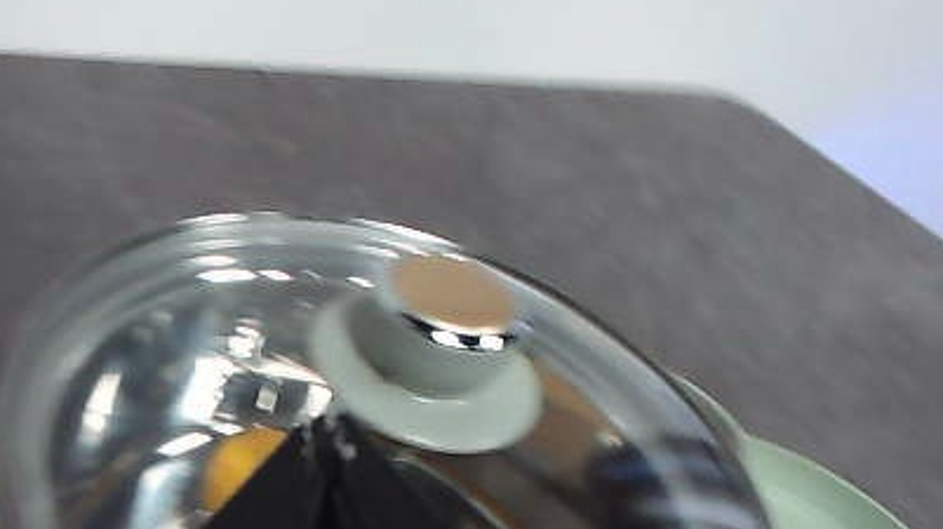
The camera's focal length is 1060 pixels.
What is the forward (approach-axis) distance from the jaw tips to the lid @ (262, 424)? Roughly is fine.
0.22 metres
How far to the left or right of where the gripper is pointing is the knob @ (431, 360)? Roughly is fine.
Right 0.03 metres
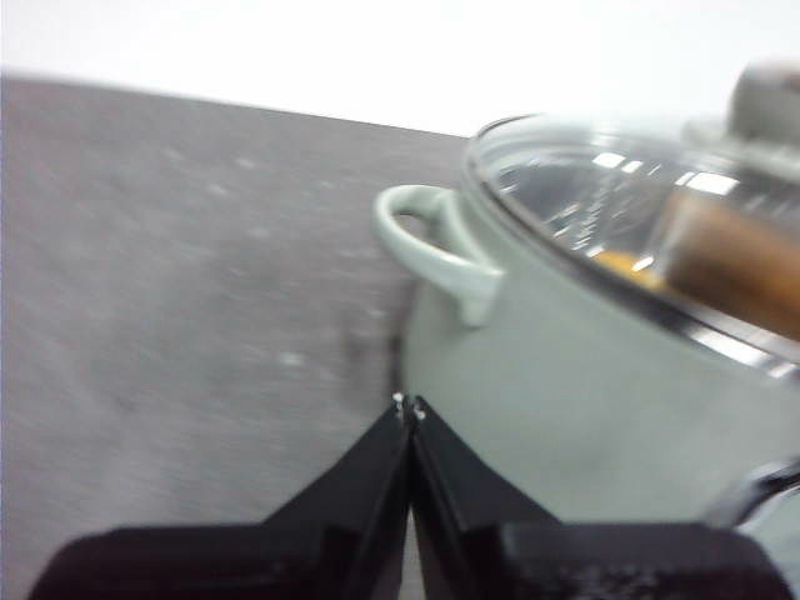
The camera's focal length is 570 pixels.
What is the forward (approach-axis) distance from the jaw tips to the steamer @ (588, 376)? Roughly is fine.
0.05 metres
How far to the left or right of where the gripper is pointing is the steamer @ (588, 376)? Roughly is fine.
Right 0.06 metres
